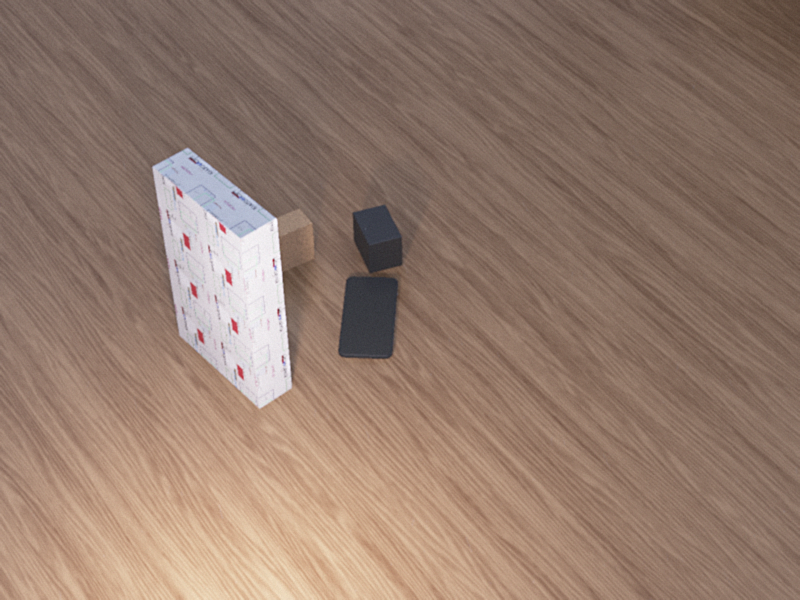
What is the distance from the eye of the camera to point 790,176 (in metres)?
2.450

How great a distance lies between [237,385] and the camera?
7.024 feet

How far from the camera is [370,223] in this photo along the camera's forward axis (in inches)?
90.31

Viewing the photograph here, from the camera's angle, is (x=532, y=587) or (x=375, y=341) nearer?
(x=532, y=587)

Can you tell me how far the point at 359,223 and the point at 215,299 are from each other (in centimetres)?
32.7

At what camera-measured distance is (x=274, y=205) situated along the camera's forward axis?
2.413 m

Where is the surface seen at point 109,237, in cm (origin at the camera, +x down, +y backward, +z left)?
(-9.6, -236.6, 44.4)

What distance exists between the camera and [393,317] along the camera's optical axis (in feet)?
7.311

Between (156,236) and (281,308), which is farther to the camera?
(156,236)

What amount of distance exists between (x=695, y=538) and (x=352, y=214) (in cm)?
76.2

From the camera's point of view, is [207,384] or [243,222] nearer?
[243,222]

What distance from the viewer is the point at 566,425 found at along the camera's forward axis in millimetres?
2094

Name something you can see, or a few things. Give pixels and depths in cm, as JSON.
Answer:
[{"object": "box", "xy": [377, 238], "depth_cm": 227.1}]

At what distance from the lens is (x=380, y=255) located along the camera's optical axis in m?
2.285

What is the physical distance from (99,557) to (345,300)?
536 millimetres

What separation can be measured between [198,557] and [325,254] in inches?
22.41

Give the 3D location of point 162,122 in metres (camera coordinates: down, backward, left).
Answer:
(-0.294, -2.561, 0.393)

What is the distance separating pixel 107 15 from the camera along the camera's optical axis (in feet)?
9.113
